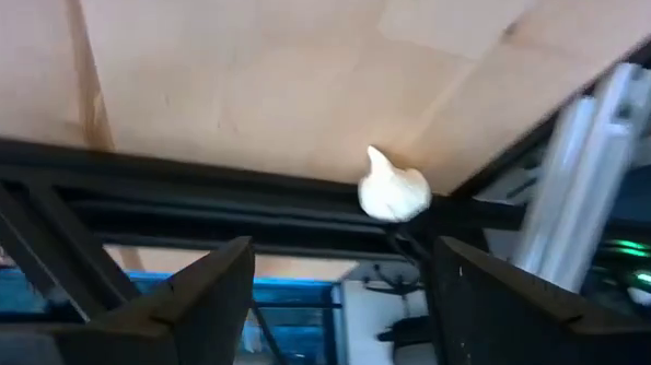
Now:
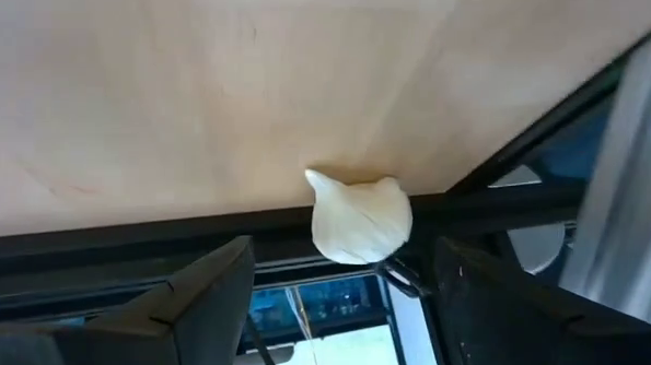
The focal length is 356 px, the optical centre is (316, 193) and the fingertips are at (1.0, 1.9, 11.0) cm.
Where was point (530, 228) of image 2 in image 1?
[497, 230]
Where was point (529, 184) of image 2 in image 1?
[498, 202]
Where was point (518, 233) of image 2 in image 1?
[490, 233]
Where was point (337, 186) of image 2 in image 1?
[387, 161]
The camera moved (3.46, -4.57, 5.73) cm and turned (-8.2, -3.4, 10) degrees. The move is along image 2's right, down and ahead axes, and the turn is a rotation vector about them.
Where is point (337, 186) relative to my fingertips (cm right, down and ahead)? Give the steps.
Match in image 1: (387, 161)
Lens distortion: small
Corrected for the turn = (387, 161) rotated by (8.2, 3.4, -10) degrees = (400, 94)
Shift in y = 94 - 186 = -92 px
Pixels from centre = 94 - 193 = -99 px
Depth = (focal length * move down - pixels from centre * move ahead) / shift = (356 * (-4.57) - (-99) * 5.73) / (-92) = (-1626.92 - (-567.27)) / (-92) = -1059.65 / (-92) = 11.5 cm
Right of the camera = (x - centre x) * depth / focal length = (337 - 316) * 11.5 / 356 = 0.7 cm
Down from the camera = (y - centre y) * depth / focal length = (186 - 193) * 11.5 / 356 = -0.2 cm
From the fingertips = (right, down, depth) - fingertips = (0.7, -0.2, 11.5) - (1.0, 1.9, 11.0) = (-0.3, -2.1, 0.5) cm
If I closed now, would that point be between the fingertips? no
